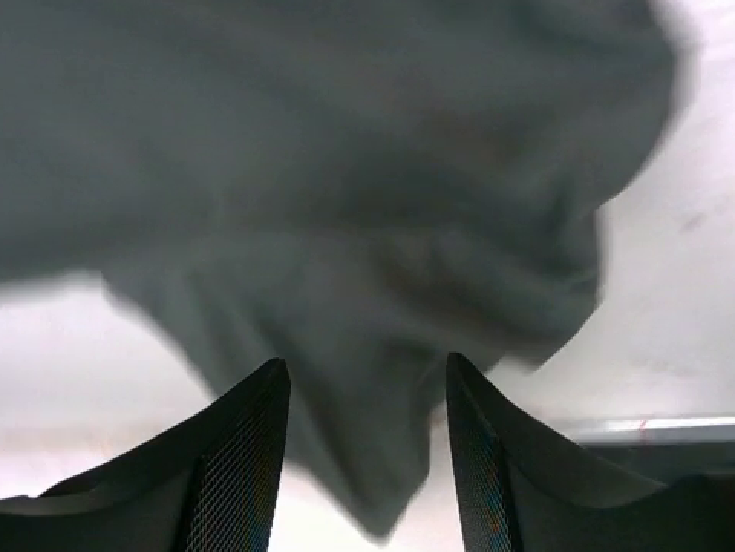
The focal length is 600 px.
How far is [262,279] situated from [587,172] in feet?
0.396

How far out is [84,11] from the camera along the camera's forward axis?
201mm

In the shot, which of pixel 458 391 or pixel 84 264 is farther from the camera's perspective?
pixel 84 264

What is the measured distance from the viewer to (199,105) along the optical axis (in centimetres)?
20.4

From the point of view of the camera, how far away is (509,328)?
8.23 inches

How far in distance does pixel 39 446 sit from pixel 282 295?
172mm

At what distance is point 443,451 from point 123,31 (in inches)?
7.47

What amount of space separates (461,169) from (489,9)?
0.047 metres

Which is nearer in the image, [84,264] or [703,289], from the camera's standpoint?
[703,289]

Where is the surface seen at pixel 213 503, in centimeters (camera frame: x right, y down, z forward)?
(-2.2, 3.3, 8.7)

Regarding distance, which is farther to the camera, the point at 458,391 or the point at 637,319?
the point at 637,319

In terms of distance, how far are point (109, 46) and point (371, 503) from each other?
199mm

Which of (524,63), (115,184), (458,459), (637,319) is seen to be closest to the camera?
(458,459)

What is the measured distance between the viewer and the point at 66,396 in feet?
0.929

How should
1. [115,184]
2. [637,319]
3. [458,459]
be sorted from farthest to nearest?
[115,184] → [637,319] → [458,459]

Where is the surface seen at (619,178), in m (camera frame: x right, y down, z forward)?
(0.077, -0.030, 0.181)

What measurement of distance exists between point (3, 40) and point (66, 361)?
0.135 m

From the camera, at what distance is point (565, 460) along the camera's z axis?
0.269 ft

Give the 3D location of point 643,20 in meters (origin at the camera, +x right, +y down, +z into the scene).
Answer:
(0.075, -0.069, 0.162)

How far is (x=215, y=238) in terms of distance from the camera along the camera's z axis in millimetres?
226

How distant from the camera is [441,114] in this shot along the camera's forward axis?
18.5cm

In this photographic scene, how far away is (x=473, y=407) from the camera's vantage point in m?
0.106

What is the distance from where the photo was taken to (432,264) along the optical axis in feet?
0.680
